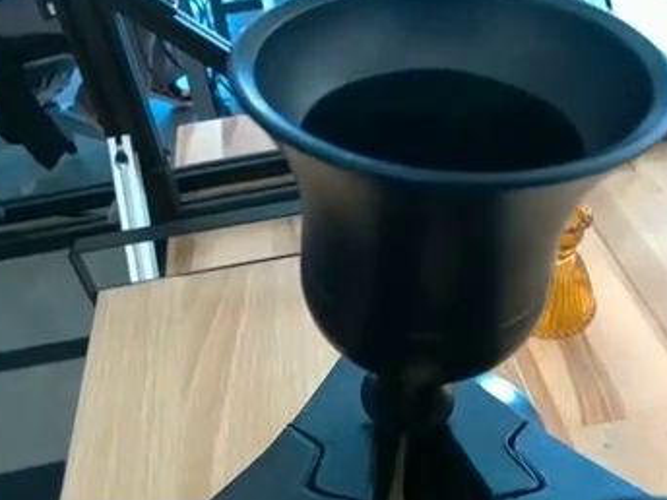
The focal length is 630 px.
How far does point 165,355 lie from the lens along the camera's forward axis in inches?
11.72

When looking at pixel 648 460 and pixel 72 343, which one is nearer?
pixel 648 460

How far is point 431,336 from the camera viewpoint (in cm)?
7.6

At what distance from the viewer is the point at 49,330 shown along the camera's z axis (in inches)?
64.22

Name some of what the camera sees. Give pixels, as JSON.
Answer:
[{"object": "tall black holder", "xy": [456, 159]}, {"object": "flared cup", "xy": [460, 43]}]

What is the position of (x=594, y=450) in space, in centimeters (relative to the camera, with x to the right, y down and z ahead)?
(16.5, 12.7, 39.1)

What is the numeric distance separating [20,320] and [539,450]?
1.822 metres

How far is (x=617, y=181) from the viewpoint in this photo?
57.9cm

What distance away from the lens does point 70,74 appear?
198.4cm

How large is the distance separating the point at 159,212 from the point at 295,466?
0.530m

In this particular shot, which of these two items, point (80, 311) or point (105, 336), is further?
point (80, 311)

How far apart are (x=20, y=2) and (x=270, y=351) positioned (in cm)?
165.7

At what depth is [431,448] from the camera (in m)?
0.080

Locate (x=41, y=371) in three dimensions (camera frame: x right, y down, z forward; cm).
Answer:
(-71.9, 29.9, 154.4)

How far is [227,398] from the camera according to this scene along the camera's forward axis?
27.6cm

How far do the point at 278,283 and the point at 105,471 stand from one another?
0.119 meters

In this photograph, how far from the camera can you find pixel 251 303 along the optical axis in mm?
315

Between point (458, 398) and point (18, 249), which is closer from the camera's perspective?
point (458, 398)
